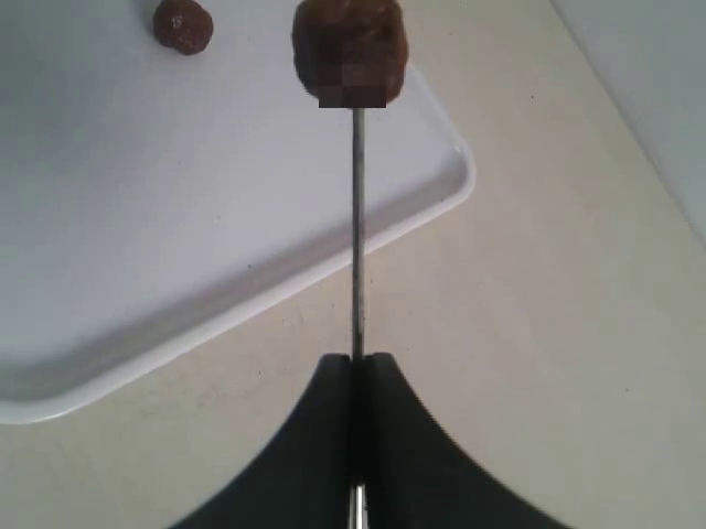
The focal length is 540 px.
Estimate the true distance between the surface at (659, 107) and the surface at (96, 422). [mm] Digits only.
414
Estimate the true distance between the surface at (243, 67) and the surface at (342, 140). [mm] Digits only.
59
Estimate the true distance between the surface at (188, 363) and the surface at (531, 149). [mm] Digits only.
255
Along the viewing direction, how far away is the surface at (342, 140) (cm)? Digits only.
27.6
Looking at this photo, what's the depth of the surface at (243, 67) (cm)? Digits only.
26.3
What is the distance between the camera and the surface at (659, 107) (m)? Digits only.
0.403
